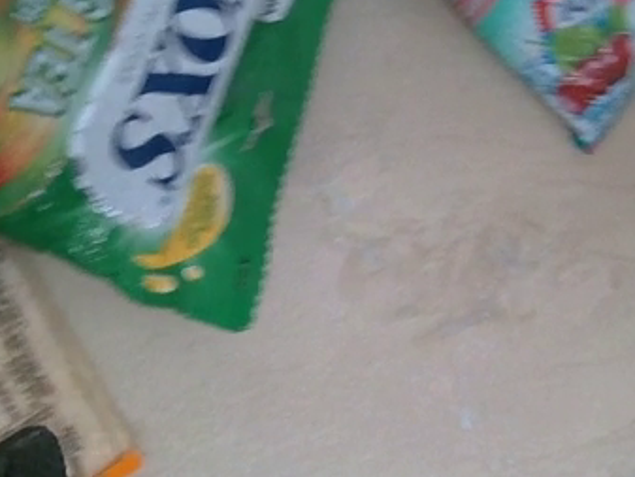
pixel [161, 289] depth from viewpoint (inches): 7.4
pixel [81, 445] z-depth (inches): 7.4
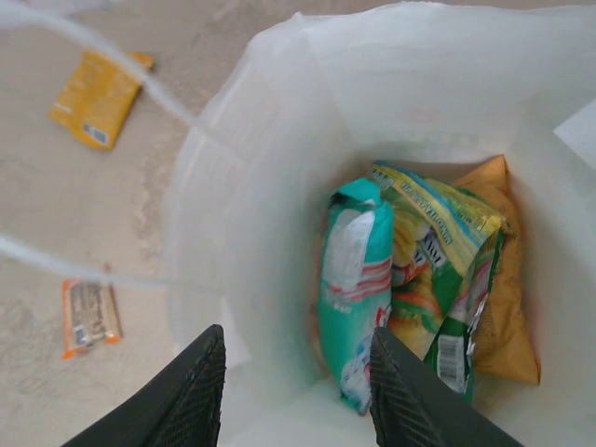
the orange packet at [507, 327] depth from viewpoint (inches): 9.4
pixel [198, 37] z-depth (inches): 20.0
